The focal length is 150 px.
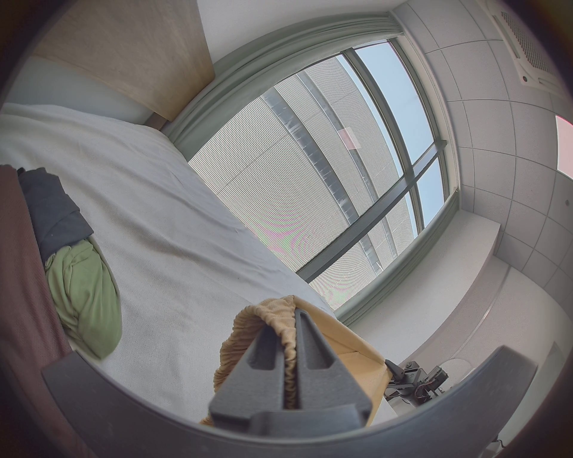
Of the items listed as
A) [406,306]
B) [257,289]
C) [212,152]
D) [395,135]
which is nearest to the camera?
[257,289]

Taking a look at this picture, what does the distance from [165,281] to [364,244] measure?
1626 mm

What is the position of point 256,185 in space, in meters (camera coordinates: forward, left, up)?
(1.108, 0.212, 0.319)

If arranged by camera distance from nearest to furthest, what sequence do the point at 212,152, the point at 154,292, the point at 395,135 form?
the point at 154,292, the point at 212,152, the point at 395,135

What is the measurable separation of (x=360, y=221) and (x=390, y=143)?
2.932 ft

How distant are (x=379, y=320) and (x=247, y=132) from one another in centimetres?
243.0

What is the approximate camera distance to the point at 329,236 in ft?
4.811

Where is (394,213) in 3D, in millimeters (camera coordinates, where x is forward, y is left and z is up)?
(1486, -1195, 174)

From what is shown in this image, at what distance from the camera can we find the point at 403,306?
152.1 cm

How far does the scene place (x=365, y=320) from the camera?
1703 mm

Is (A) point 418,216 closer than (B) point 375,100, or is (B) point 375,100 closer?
(B) point 375,100

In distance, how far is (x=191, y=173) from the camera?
0.739 metres

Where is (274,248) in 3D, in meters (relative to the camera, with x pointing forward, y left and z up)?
(1.347, 0.097, -0.172)

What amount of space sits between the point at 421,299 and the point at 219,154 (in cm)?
259.6

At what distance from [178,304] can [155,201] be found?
0.923 ft

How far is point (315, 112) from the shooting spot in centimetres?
101.6

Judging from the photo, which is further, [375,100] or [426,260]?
[426,260]

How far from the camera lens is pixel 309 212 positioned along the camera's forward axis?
131.3 centimetres

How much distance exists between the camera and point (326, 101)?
1000 mm

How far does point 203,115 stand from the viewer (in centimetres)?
71.3

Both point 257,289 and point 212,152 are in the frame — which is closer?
point 257,289

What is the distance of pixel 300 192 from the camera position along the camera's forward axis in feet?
4.017

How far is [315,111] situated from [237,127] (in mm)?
609
